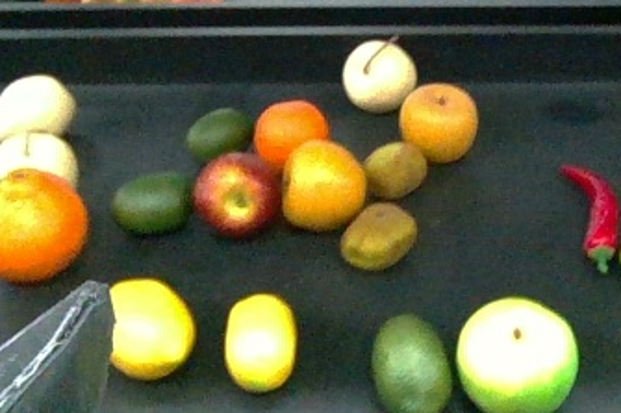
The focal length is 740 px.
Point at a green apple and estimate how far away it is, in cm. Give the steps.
Position in the image: (518, 347)
Endpoints: (456, 360), (577, 360)
Span in the image = 577 - 456 = 121 px
Physical span ≈ 8.6 cm
Distance = focal length · physical span / span in the image = 740 · 8.6 / 121 = 52.6 cm
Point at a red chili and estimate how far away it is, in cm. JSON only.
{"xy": [599, 245], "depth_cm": 67.2}
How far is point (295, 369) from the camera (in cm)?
58.7
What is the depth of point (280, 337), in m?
0.553
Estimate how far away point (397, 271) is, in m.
0.682
